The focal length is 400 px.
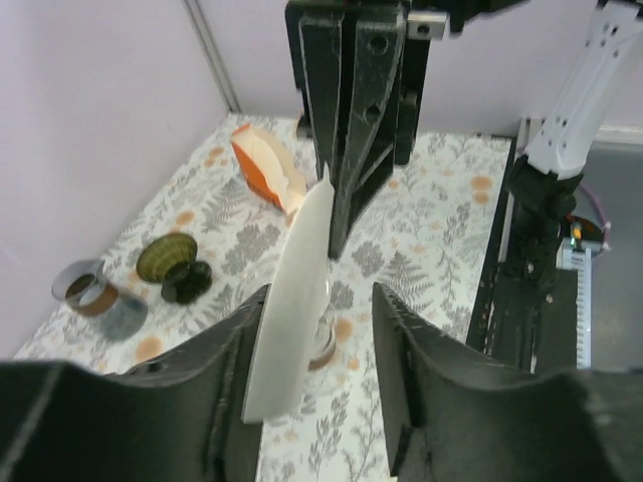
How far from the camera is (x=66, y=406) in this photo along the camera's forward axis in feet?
0.119

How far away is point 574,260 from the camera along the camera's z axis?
597 mm

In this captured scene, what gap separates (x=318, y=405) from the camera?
21.01 inches

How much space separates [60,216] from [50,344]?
0.229 meters

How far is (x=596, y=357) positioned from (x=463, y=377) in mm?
561

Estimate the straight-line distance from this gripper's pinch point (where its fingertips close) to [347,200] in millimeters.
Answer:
76

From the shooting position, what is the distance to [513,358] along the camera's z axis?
20.56 inches

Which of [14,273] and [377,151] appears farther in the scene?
[14,273]

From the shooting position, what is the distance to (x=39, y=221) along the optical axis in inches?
26.81

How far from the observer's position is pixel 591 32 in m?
0.427

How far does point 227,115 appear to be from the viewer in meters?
1.077

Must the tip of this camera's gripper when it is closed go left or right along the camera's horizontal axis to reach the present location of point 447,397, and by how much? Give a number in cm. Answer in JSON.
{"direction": "right", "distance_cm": 2.0}

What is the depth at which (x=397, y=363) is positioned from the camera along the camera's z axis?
0.320 feet

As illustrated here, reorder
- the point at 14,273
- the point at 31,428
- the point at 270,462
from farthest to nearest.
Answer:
1. the point at 14,273
2. the point at 270,462
3. the point at 31,428

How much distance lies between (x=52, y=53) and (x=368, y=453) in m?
0.789

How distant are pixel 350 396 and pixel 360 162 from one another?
413 millimetres

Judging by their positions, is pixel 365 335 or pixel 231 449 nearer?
pixel 231 449

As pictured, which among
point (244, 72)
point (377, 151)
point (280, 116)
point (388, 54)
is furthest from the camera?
point (280, 116)

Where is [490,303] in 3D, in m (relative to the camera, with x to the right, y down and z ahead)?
(0.242, 0.091, 0.580)

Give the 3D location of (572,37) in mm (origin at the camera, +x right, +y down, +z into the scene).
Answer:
(424, -355, 676)

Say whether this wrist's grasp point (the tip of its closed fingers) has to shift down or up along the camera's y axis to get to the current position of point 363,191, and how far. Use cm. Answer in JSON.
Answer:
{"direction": "up", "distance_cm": 5.1}

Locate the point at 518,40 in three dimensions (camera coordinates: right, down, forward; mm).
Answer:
(348, -367, 709)

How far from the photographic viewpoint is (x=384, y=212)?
733 mm

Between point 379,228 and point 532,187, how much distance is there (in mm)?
260

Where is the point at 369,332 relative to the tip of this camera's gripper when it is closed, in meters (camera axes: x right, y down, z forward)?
(0.064, 0.116, 0.438)

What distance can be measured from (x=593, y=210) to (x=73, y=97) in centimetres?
91.9

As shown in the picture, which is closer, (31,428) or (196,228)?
(31,428)
